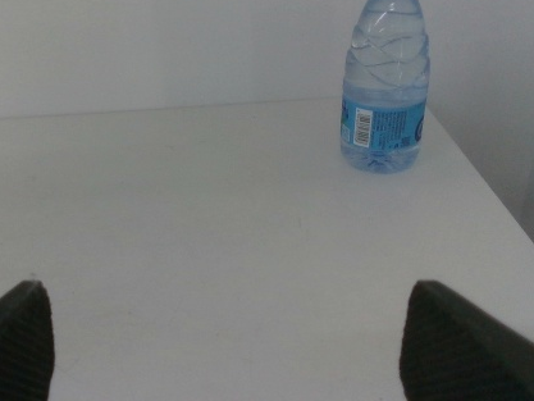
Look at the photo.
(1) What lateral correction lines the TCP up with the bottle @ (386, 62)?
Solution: 133 mm right
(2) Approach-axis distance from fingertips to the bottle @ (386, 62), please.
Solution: 337 mm
